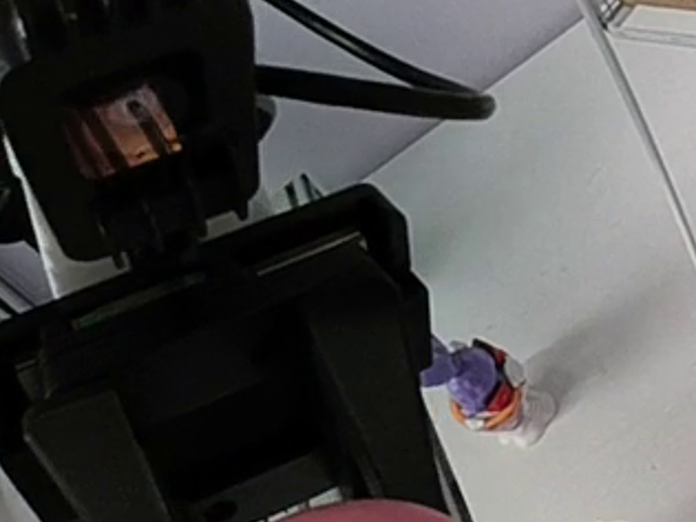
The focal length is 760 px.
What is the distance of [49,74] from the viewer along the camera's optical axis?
9.0cm

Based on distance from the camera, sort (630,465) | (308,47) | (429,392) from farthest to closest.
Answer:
(308,47) → (429,392) → (630,465)

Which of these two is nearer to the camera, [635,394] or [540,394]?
[635,394]

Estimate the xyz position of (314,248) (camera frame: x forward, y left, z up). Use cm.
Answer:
(16.5, 0.7, 0.3)

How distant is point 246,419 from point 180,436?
1.6 centimetres

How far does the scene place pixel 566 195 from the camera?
0.546 meters

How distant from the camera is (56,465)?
4.97 inches

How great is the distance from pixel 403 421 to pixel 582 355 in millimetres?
347

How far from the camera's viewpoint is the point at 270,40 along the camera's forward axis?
0.633 m

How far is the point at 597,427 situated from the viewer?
415 mm

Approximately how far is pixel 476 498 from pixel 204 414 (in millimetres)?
309

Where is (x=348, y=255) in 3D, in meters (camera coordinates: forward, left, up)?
(0.159, 0.000, 0.001)

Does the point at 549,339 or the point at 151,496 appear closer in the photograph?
the point at 151,496

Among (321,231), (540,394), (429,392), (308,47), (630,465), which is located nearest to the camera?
(321,231)

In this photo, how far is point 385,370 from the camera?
0.140 m

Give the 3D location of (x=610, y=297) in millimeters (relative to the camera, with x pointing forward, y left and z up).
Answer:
(465, -167, -25)

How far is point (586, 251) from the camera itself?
503 mm

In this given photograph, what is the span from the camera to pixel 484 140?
2.136 ft

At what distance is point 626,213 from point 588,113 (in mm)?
122

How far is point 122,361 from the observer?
0.141 metres

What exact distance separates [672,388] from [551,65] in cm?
35.7

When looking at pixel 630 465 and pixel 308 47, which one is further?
pixel 308 47

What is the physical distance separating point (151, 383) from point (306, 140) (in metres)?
0.572
